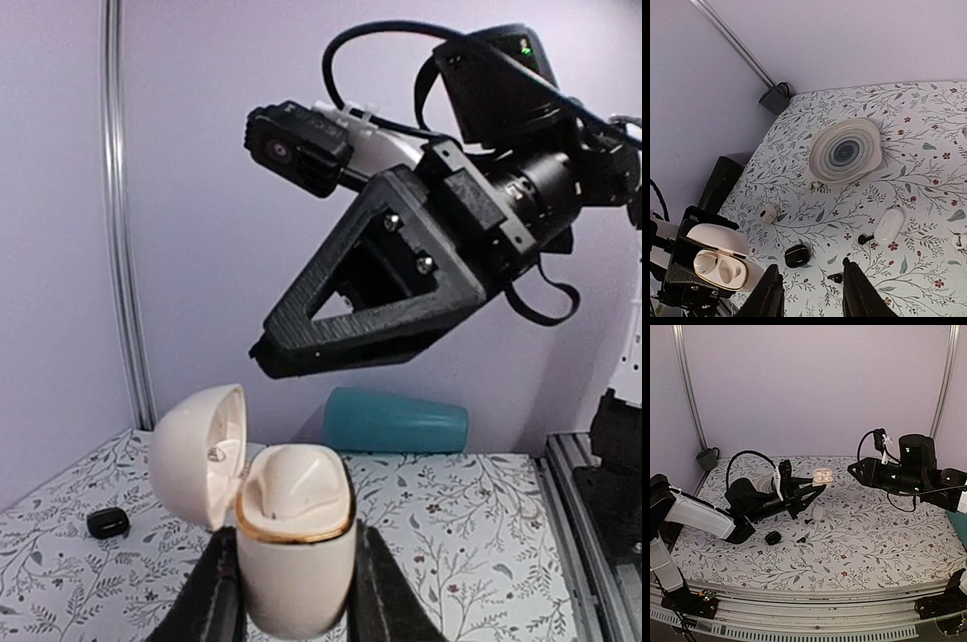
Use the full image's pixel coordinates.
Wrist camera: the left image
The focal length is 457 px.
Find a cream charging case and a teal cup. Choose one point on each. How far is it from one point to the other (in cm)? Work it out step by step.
Cream charging case: at (294, 543), depth ≈ 6.6 cm
Teal cup: at (395, 418), depth ≈ 65.2 cm
Gap in the image plane ≈ 19.0 cm
Depth gap = 65.2 - 6.6 = 58.6 cm
Distance = √(gap in the image plane² + depth gap²) = √(19.0² + 58.6²) = 61.6 cm
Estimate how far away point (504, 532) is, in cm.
43.9
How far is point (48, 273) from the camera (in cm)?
64.4
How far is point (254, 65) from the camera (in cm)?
66.5
